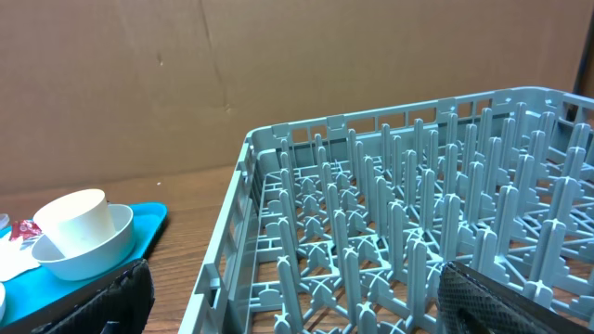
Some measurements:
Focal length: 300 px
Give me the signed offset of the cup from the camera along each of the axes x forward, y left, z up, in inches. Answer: (13.8, 10.2, -2.5)
